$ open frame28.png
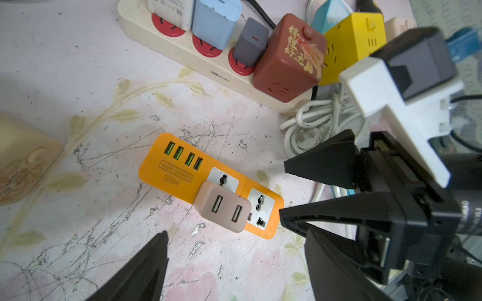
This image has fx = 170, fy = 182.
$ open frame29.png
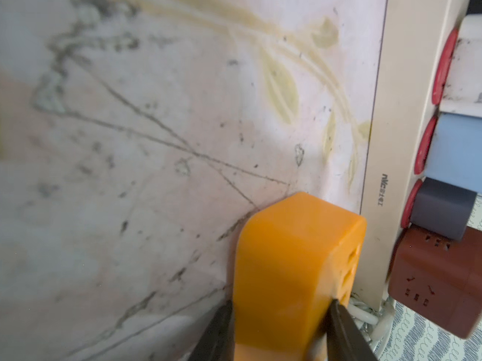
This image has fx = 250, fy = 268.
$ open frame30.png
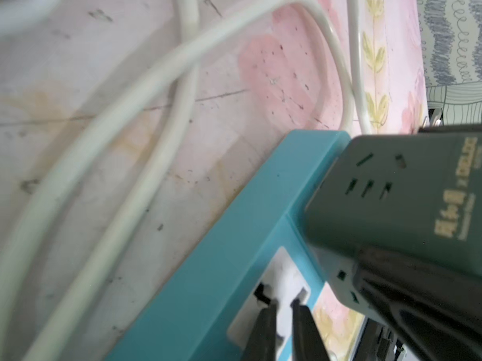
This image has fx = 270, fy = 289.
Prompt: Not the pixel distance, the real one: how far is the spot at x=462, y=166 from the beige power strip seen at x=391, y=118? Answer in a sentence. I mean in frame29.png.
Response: distance from the spot at x=462, y=166 to the beige power strip seen at x=391, y=118 is roughly 5.1 centimetres

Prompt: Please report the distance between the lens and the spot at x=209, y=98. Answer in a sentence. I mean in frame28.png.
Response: Looking through the camera, the spot at x=209, y=98 is about 22.2 centimetres away.

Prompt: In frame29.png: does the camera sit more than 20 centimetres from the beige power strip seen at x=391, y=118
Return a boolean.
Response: False

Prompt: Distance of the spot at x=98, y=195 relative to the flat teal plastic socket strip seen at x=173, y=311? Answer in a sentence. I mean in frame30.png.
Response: The flat teal plastic socket strip seen at x=173, y=311 and the spot at x=98, y=195 sit about 4.3 centimetres from each other.

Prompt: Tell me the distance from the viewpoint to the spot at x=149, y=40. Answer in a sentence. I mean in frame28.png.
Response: In camera coordinates, the spot at x=149, y=40 has a depth of 19.2 centimetres.

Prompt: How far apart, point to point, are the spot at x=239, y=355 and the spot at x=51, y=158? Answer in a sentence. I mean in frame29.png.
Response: Going straight from the spot at x=239, y=355 to the spot at x=51, y=158 covers 8.4 centimetres.

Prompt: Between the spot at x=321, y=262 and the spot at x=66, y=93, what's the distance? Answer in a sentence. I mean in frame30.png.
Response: The spot at x=66, y=93 lies at a distance from the spot at x=321, y=262 of about 10.0 centimetres.

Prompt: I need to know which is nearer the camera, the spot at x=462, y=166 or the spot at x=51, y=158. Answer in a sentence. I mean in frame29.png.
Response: Looking at the spot at x=462, y=166 and the spot at x=51, y=158, what sits nearer the lens is the spot at x=51, y=158.

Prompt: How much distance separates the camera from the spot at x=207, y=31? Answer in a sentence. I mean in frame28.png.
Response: The camera is separated from the spot at x=207, y=31 by 18.1 centimetres.

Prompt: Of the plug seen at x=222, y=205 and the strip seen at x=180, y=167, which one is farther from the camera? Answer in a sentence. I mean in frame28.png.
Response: Of the strip seen at x=180, y=167 and the plug seen at x=222, y=205, the one with the larger depth is the strip.

